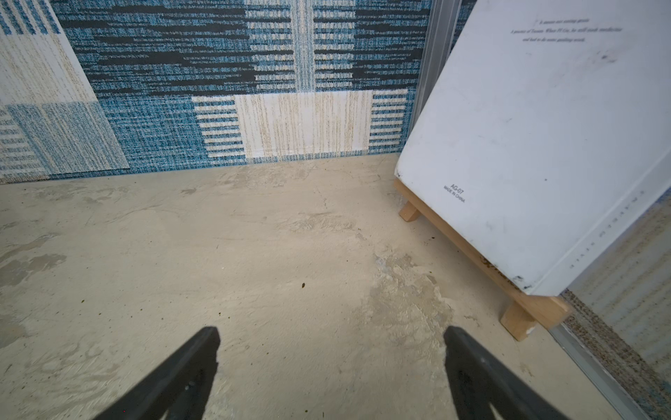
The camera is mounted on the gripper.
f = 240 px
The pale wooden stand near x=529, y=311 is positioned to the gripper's right.
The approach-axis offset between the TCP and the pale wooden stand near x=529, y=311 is 2.5 in.
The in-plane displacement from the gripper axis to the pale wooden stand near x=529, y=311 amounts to 5.8 in right and 2.2 in down.
